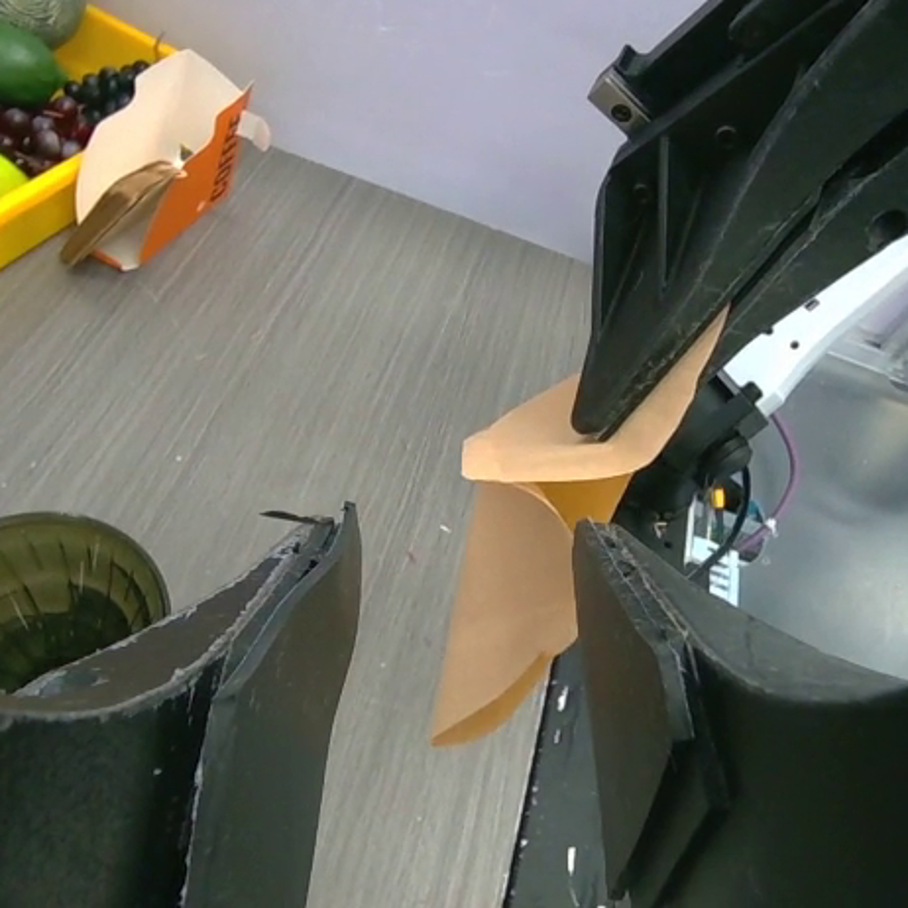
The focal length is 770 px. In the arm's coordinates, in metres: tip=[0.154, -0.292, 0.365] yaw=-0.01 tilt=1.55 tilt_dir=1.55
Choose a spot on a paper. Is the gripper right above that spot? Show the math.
Paper: at (545, 476)
Going straight down, the gripper lands at: (332, 867)
Error right in the picture ≈ 0.016 m
Error up in the picture ≈ 0.014 m
Picture right, in the arm's axes = (cos(yaw), sin(yaw)) = (cos(-0.01), sin(-0.01)) = (1.000, -0.010)
Picture up, in the arm's axes = (-sin(yaw), cos(yaw)) = (0.010, 1.000)
Move = error right * picture right + error up * picture up = 0.016 * (1.000, -0.010) + 0.014 * (0.010, 1.000) = (0.016, 0.014) m
Goal = tip + move = (0.154, -0.292) + (0.016, 0.014) = (0.170, -0.278) m
Distance to move = sqrt(0.016^2 + 0.014^2) = 0.021 m
Lined up (within 0.02 m)? 0.021 >= 0.02, so no
